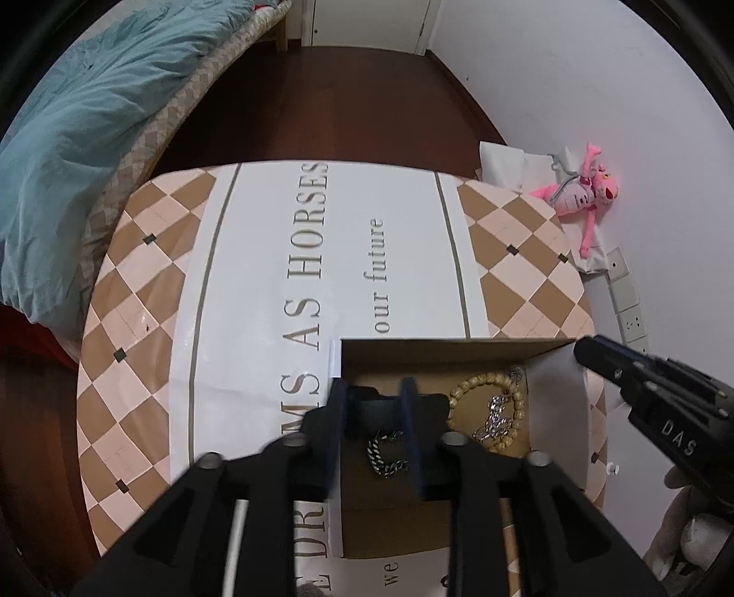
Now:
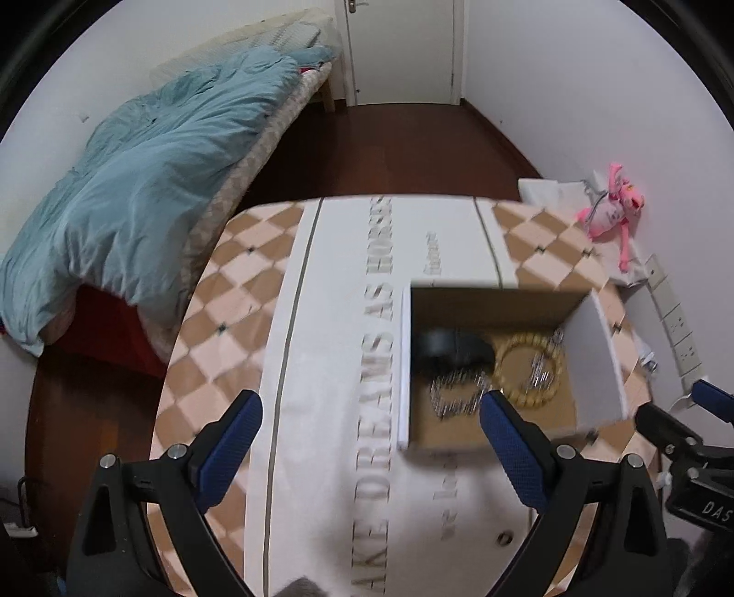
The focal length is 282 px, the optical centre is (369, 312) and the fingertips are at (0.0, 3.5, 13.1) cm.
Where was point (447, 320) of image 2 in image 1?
[391, 361]
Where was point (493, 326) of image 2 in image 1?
[448, 363]
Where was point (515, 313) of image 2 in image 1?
[480, 354]
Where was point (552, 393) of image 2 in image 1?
[510, 441]
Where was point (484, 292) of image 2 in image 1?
[436, 342]
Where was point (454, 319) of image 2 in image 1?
[399, 360]
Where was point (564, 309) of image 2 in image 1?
[535, 351]
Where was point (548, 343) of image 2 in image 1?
[512, 383]
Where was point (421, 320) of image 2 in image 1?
[356, 364]
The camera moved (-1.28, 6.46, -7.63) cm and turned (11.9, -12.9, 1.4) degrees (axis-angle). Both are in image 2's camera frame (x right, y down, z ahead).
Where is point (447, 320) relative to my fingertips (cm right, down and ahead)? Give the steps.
Same point in image 1: (391, 361)
Lens distortion: small
Without the rotation = (391, 361) rotated by (-11.9, 12.9, -1.4) degrees = (463, 427)
Disparity in y = 427 − 320 = 107 px
Pixels from centre = 427 − 312 = 115 px
Depth = (focal length × move down − pixels from centre × move ahead) ÷ disparity = (282 × 6.46 − 115 × (-7.63)) ÷ 107 = (1821.72 − (-877.45)) ÷ 107 = 2699.17 ÷ 107 = 25.2 cm
Right of the camera ≈ 7.2 cm
Down from the camera ≈ 0.7 cm
Offset = (right, down, depth) − fingertips = (7.2, 0.7, 25.2) − (0.0, 3.5, 13.1) = (7.2, -2.8, 12.1) cm
Would the fingertips close on that exact spot? no
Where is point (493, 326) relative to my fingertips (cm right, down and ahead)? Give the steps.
Same point in image 1: (448, 363)
Lens distortion: small
Without the rotation = (448, 363) rotated by (-11.9, 12.9, -1.4) degrees = (533, 433)
Disparity in y = 433 − 326 = 107 px
Pixels from centre = 433 − 312 = 121 px
Depth = (focal length × move down − pixels from centre × move ahead) ÷ disparity = (282 × 6.46 − 121 × (-7.63)) ÷ 107 = (1821.72 − (-923.23)) ÷ 107 = 2744.95 ÷ 107 = 25.7 cm
Right of the camera ≈ 12.1 cm
Down from the camera ≈ 1.4 cm
Offset = (right, down, depth) − fingertips = (12.1, 1.4, 25.7) − (0.0, 3.5, 13.1) = (12.1, -2.1, 12.6) cm
Would the fingertips close on that exact spot? no
